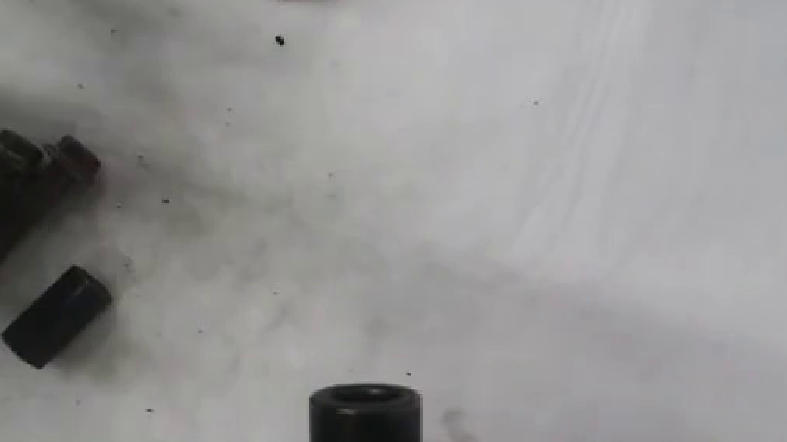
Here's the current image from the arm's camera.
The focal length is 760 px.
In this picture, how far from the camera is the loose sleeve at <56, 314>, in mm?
257 millimetres from the camera.
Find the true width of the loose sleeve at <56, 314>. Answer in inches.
Just about 0.7 inches.
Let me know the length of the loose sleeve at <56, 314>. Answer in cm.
Roughly 3.5 centimetres.
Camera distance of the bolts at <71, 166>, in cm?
Estimated at 26.3 centimetres.
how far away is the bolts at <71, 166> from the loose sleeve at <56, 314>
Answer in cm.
I get 5.1 centimetres.
